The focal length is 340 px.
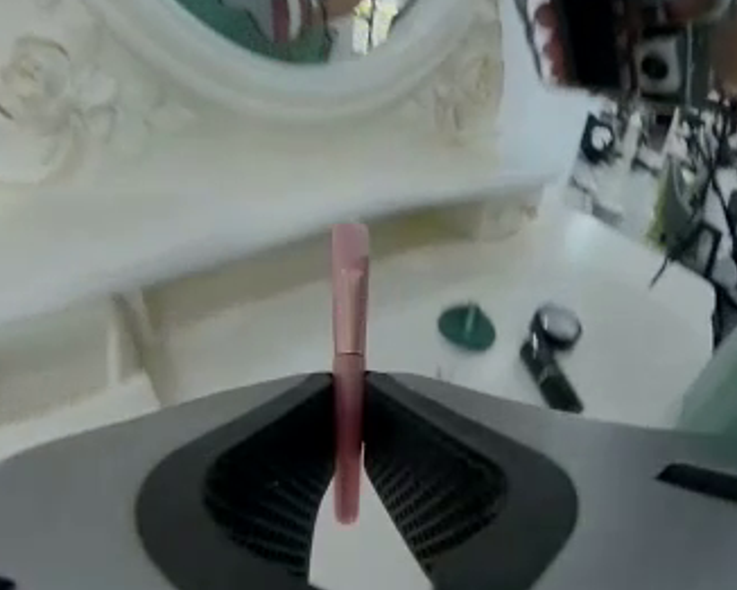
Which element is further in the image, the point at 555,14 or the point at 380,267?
the point at 380,267

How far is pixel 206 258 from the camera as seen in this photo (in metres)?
0.21

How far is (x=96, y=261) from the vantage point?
0.19 metres

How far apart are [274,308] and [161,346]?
3.80 inches

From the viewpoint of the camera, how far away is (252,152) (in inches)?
11.62

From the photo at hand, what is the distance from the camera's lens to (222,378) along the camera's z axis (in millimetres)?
235

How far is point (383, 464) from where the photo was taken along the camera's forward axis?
10.8 centimetres

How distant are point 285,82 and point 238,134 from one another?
67mm

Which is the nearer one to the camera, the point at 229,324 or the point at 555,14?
the point at 555,14

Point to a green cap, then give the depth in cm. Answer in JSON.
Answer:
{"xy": [466, 326], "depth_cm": 29.8}

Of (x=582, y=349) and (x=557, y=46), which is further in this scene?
(x=582, y=349)

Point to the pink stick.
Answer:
(349, 308)

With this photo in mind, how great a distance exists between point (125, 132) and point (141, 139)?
1.5cm

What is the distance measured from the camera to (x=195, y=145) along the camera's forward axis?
0.859 ft

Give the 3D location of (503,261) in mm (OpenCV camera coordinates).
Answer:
(165, -37, 404)

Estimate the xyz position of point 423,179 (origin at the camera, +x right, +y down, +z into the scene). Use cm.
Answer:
(6.0, -12.1, 34.4)

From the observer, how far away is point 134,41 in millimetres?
178

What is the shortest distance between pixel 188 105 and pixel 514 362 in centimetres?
35.5

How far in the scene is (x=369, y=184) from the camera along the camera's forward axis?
322 mm
